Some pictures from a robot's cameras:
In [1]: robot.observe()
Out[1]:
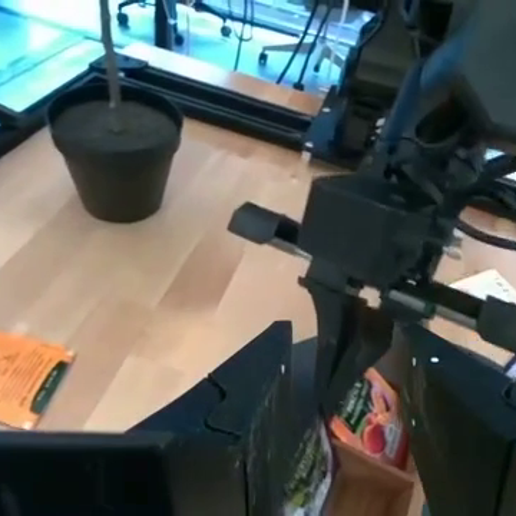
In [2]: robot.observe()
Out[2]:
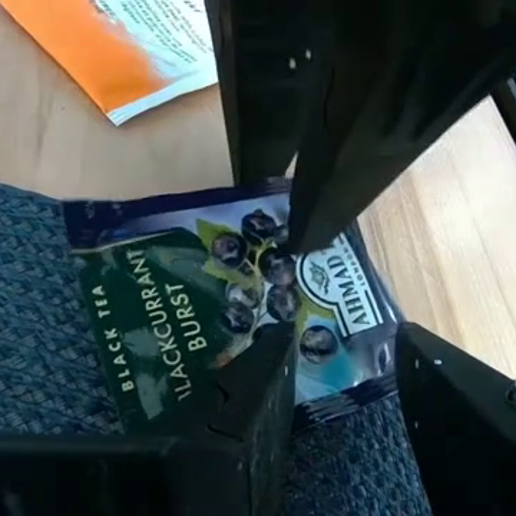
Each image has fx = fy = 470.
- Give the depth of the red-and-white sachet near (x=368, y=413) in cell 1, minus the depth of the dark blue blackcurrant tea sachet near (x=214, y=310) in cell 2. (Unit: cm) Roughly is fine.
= 23
